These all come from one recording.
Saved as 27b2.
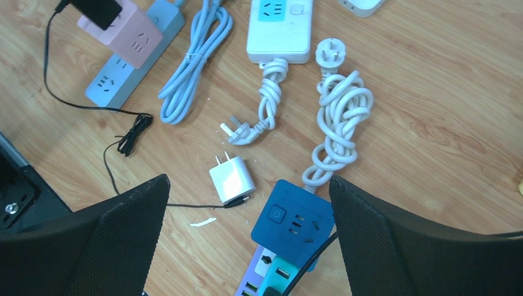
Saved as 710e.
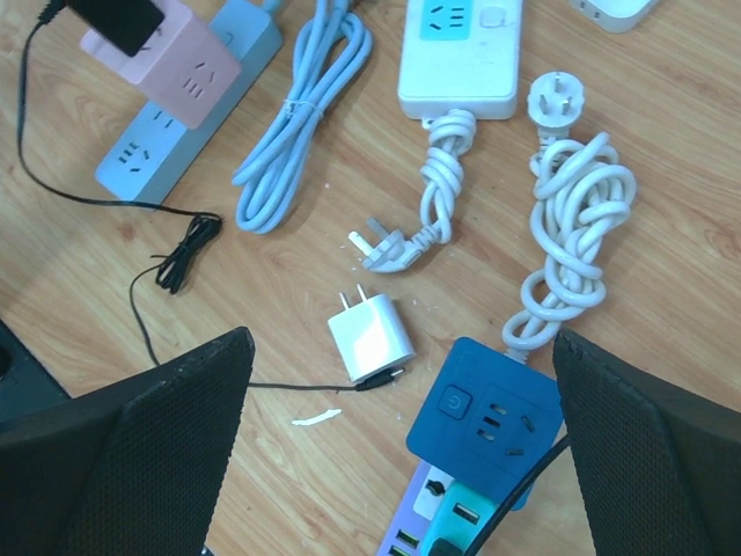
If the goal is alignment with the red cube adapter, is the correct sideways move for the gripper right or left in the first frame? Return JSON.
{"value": "left"}

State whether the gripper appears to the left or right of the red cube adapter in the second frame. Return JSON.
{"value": "right"}

